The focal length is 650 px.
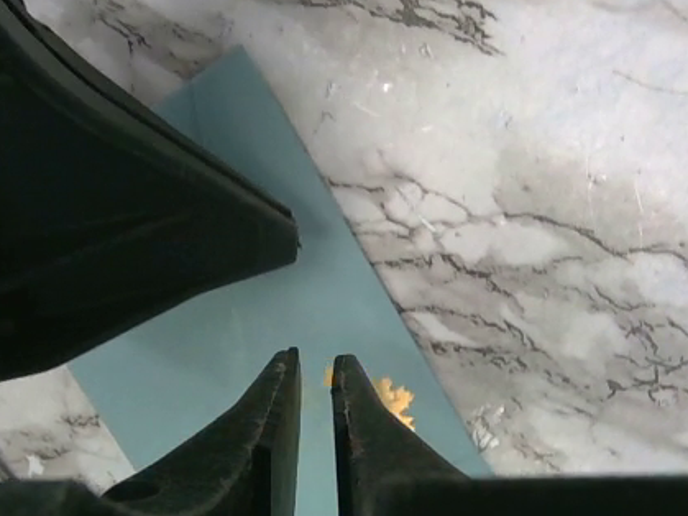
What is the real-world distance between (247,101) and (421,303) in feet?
0.266

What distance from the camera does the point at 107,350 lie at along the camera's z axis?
0.218 m

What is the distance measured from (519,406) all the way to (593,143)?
82mm

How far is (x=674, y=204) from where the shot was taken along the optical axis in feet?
0.603

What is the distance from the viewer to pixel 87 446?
0.226 metres

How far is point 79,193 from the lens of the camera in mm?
132

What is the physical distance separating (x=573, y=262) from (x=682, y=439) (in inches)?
2.58

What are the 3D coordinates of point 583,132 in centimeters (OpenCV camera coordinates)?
(6.8, -3.6, 18.4)

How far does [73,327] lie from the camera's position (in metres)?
0.143

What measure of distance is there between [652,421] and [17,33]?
0.637ft

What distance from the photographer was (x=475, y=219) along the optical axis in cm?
19.3

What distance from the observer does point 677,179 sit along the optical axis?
18.3 cm

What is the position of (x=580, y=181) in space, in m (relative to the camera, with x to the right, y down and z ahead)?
(0.068, -0.022, 0.187)

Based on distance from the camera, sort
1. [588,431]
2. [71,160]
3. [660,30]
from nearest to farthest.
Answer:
[71,160]
[660,30]
[588,431]

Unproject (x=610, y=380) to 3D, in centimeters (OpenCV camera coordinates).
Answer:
(8.1, 3.7, 19.5)

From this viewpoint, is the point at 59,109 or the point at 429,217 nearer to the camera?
the point at 59,109

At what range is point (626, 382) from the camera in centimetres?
19.4

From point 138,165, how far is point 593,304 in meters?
0.135

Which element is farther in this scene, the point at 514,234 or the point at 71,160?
the point at 514,234

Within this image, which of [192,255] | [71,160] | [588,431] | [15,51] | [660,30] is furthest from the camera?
[588,431]

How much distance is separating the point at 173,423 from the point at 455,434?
0.096m

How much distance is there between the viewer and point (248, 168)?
19.9 centimetres

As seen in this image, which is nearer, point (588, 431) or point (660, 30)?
point (660, 30)
